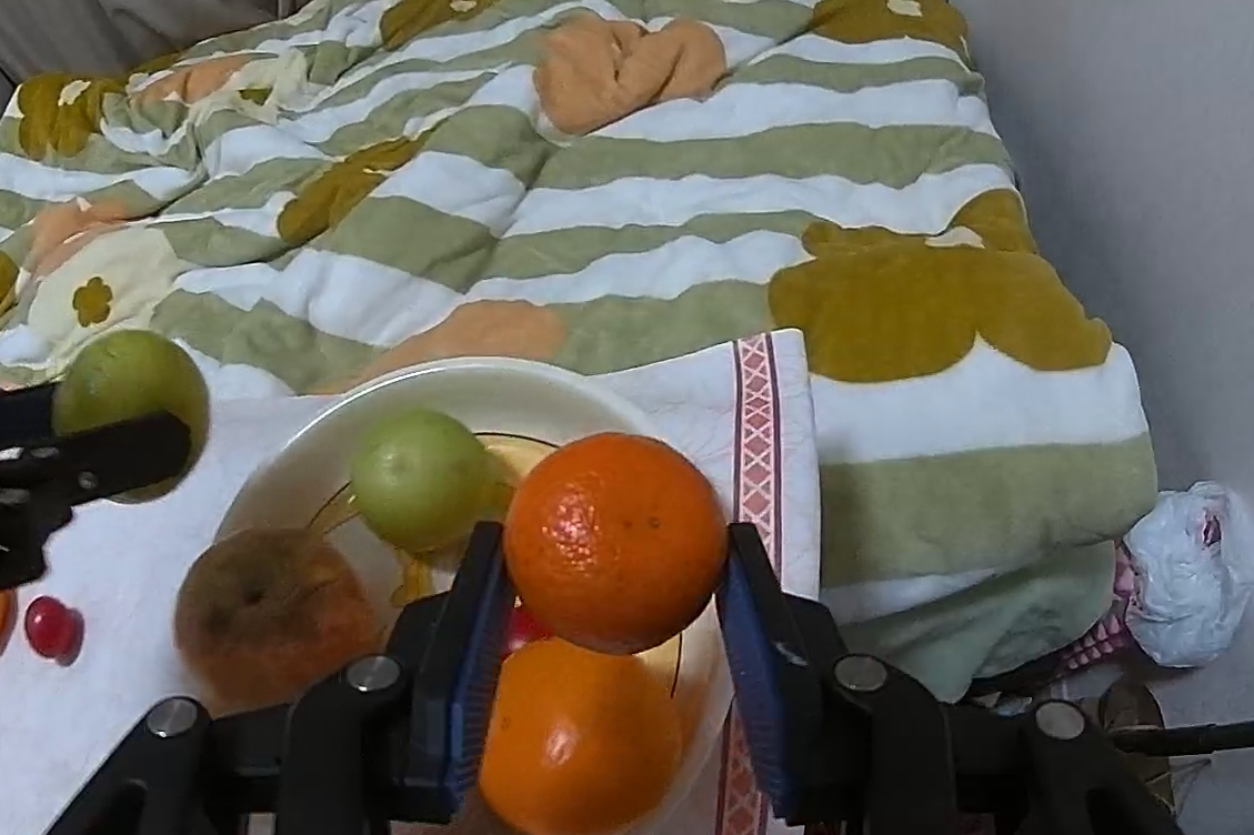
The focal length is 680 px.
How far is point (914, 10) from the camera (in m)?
0.746
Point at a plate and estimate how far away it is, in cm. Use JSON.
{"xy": [524, 405], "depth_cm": 26.3}
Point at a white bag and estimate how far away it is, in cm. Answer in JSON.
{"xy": [1172, 622], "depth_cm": 39.7}
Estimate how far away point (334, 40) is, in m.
0.921
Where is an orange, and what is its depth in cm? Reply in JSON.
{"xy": [617, 526], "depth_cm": 10.2}
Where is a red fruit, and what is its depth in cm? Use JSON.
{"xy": [54, 626], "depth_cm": 23.9}
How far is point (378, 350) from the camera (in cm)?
56.7
